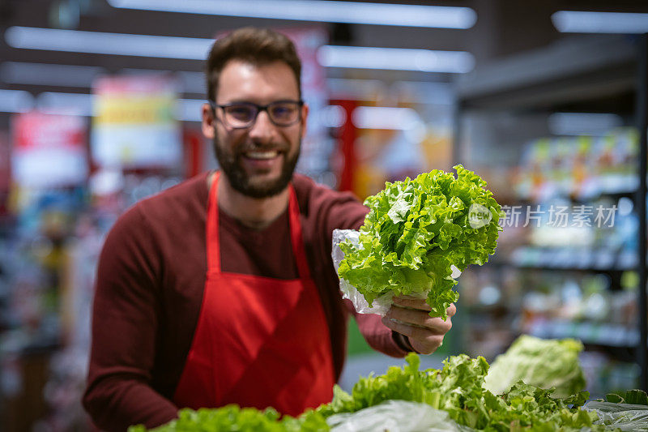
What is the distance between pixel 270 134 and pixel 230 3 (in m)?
7.99

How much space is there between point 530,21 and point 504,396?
902 centimetres

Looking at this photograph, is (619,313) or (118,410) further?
(619,313)

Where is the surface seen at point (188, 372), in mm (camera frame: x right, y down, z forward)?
(-414, 477, 1920)

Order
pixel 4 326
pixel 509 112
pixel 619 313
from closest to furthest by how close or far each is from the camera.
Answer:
pixel 619 313
pixel 509 112
pixel 4 326

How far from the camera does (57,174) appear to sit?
7363 mm

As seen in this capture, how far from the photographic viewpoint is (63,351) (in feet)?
19.5

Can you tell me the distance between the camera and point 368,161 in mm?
11977

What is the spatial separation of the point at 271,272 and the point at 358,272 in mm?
788

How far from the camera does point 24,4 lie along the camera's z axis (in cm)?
963

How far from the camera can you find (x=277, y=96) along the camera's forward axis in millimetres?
1878

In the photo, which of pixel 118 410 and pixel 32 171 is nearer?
pixel 118 410

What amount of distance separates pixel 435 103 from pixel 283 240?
1375 cm

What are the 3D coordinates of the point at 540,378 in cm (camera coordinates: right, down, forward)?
(82, 62, 239)

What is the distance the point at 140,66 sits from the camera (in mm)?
13047

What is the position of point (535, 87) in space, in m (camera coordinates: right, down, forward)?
(1.53, -0.94, 4.57)

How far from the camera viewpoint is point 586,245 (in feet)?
13.9

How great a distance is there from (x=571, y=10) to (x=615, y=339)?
6.62 meters

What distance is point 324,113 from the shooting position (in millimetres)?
5809

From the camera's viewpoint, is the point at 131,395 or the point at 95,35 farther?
the point at 95,35

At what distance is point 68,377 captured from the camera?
5.53m

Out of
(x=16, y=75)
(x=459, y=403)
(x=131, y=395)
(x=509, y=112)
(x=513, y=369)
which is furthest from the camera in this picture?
(x=16, y=75)

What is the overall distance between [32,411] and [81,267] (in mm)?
1481
